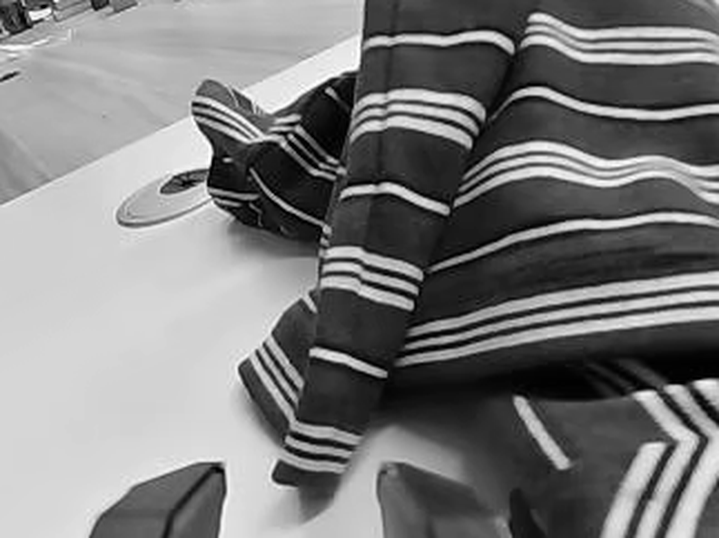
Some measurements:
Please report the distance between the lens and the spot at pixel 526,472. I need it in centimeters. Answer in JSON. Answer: {"estimate_cm": 11.6}
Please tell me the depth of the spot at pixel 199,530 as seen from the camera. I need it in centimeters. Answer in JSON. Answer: {"estimate_cm": 7.5}
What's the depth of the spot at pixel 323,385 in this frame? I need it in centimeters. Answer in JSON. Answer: {"estimate_cm": 14.5}
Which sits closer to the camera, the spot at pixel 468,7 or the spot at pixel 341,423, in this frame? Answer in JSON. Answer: {"estimate": "spot at pixel 341,423"}
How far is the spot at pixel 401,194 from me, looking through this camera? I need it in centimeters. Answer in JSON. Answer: {"estimate_cm": 15.8}
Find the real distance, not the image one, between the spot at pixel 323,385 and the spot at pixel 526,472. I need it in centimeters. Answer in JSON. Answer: {"estimate_cm": 4.8}
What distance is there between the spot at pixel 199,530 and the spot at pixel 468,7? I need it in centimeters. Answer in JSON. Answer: {"estimate_cm": 14.1}
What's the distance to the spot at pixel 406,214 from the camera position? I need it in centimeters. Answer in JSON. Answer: {"estimate_cm": 15.6}
